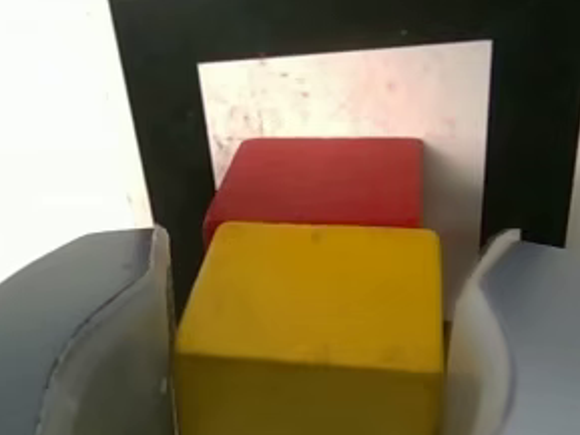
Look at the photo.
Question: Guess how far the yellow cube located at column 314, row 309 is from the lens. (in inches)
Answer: 4.9 inches

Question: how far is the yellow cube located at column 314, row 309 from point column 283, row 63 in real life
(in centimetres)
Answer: 7.2 centimetres

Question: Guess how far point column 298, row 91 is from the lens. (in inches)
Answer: 7.1 inches

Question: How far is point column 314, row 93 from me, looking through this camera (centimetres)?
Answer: 18.0 centimetres

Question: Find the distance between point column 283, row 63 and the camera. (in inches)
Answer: 7.0 inches

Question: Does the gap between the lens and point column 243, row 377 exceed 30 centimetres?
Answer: no

